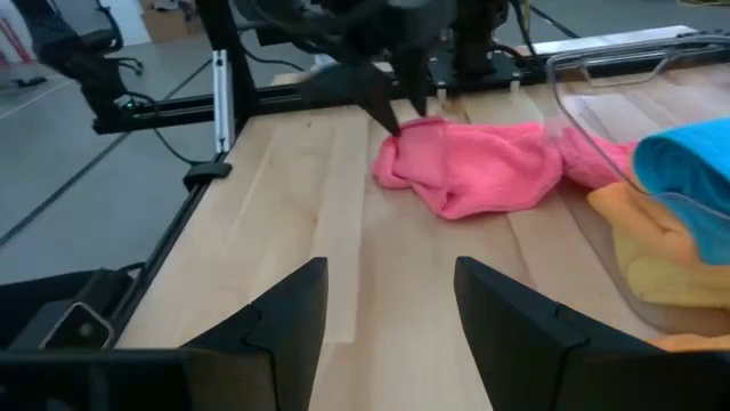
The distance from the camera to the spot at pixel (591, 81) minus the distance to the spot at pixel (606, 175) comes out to 0.228 metres.
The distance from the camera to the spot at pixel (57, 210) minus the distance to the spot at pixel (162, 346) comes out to 1.932 metres.
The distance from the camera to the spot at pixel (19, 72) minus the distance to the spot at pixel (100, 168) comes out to 1.701 metres.
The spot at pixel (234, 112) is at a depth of 0.573 metres.
